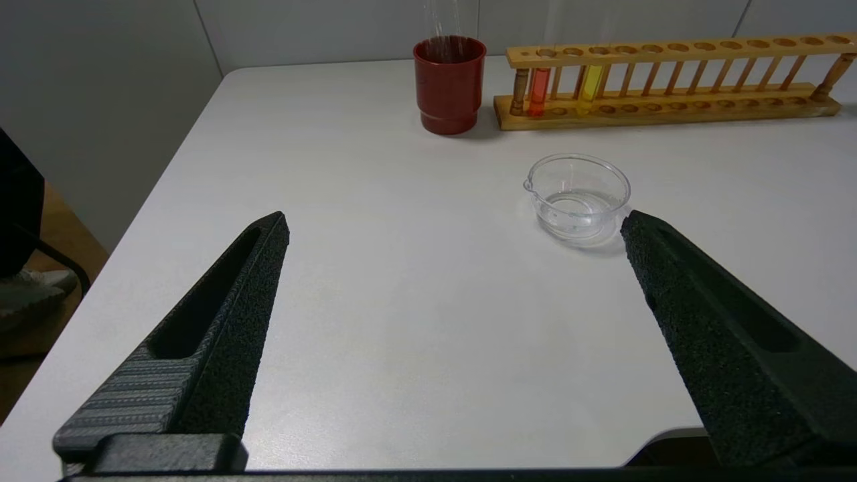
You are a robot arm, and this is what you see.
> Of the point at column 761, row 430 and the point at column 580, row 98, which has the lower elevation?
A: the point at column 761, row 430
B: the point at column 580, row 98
B
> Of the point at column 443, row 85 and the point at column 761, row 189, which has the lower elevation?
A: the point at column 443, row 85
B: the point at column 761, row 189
B
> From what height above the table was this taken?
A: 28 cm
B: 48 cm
A
